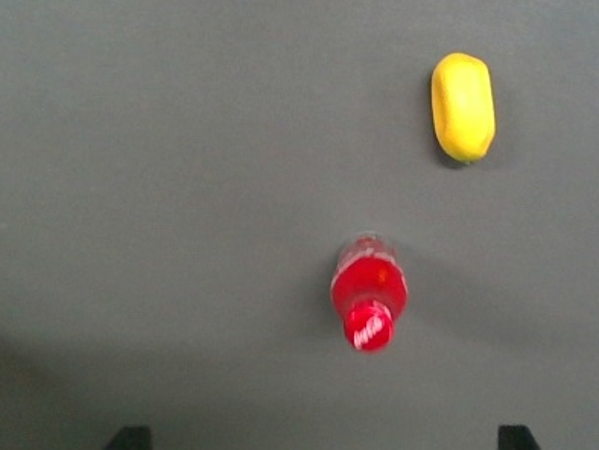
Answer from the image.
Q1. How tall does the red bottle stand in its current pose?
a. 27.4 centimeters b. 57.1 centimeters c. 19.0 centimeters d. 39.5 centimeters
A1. c

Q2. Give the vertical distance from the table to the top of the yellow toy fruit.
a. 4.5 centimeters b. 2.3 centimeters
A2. a

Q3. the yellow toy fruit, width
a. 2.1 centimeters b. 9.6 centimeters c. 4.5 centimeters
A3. c

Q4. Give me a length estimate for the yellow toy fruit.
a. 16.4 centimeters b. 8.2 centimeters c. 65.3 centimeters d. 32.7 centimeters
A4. b

